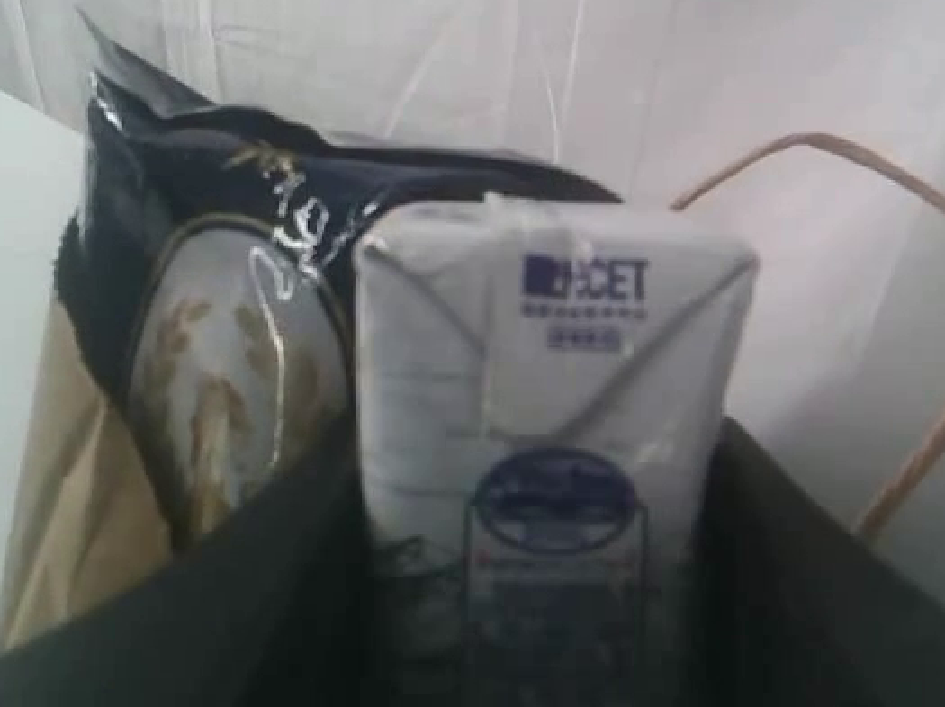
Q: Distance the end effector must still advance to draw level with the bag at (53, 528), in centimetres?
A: 2.1 centimetres
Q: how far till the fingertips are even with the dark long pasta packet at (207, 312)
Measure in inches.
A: 0.6 inches
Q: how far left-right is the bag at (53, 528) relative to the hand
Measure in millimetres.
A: 80 millimetres to the left
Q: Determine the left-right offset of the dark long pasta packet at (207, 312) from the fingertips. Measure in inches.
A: 1.9 inches to the left
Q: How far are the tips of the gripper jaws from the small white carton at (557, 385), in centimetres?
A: 4.2 centimetres
